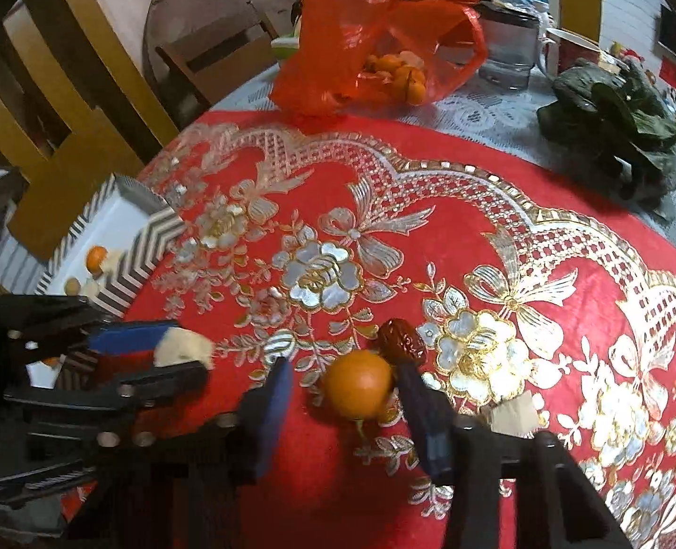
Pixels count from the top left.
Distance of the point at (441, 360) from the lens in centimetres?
13.8

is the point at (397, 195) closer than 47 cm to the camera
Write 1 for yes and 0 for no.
1

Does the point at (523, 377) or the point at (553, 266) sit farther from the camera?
point at (553, 266)

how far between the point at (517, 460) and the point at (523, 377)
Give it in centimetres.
7.8

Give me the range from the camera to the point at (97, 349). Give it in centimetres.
11.5

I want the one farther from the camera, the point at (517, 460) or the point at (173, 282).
point at (173, 282)

